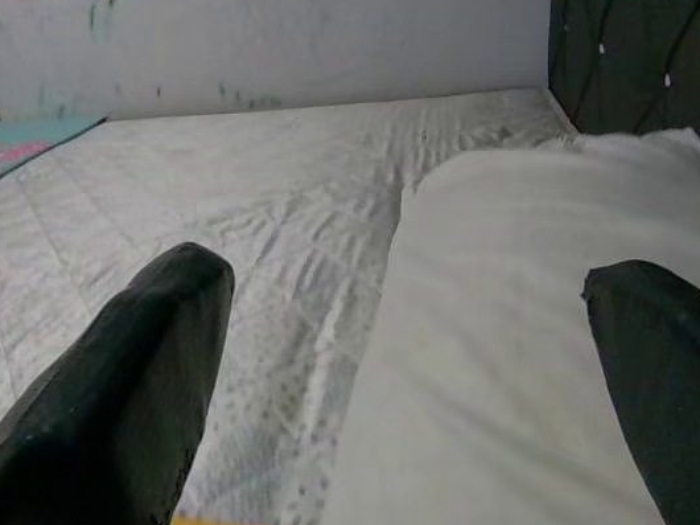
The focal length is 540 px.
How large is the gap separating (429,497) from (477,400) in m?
0.05

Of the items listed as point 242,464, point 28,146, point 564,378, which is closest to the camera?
point 564,378

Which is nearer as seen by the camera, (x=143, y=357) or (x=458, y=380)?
(x=143, y=357)

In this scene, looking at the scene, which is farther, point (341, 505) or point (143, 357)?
point (341, 505)

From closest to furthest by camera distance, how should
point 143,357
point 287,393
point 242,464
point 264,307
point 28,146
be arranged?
point 143,357 < point 242,464 < point 287,393 < point 264,307 < point 28,146

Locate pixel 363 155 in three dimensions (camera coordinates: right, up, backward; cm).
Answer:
(2.7, 20.4, -103.1)

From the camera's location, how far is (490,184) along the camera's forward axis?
0.51m

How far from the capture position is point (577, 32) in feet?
3.10

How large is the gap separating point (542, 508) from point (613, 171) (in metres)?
0.32

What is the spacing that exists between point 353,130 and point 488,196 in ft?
2.41

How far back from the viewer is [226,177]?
3.350ft

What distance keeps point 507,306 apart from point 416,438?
0.10 metres

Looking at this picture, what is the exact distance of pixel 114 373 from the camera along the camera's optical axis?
62 millimetres

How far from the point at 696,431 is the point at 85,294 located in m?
0.75

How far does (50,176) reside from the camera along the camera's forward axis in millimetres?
1171

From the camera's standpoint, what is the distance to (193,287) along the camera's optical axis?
3.27 inches

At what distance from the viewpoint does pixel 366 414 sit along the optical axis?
0.33 m

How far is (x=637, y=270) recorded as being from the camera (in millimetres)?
90

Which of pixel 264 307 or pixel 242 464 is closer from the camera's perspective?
pixel 242 464

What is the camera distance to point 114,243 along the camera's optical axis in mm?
833

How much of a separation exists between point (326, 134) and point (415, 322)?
2.849 ft

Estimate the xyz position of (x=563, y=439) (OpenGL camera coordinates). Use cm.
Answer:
(9.6, -7.9, -24.1)

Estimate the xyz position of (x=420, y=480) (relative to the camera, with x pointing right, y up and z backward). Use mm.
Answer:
(34, -106, -264)
